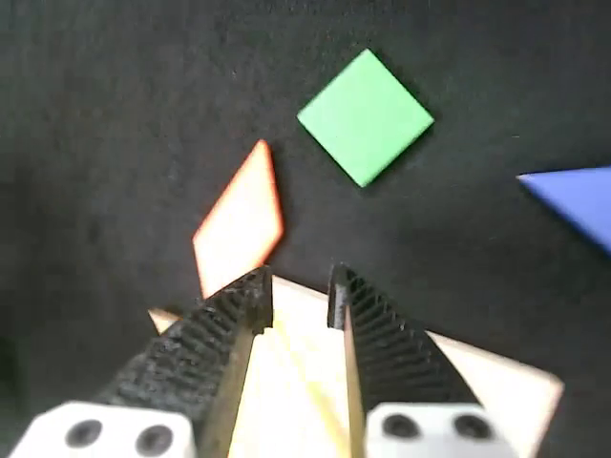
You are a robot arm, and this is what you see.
How far away does pixel (119, 131) sit from the point where this was shot, in m? A rough figure will do. Reply in plain English. -> Approximately 0.18 m.
Is pixel (421, 431) located more distant from the camera compared to pixel (516, 182)? Yes or no? -> no
How much distance separates the camera from pixel (236, 66), in m? A rough figure will do. Reply in plain English. -> 0.17 m.
please estimate depth for pixel (507, 190)
Measure in m. A rough figure will do. Reply in plain English. -> Its depth is about 0.16 m.
Give me the range from the camera to pixel (122, 242). Measure in m. A rough figure will do. Reply in plain English. -> Estimated at 0.19 m.
Looking at this photo, what's the depth of pixel (284, 264), in m? A rough figure will do. Reply in plain English. -> Somewhere near 0.18 m.
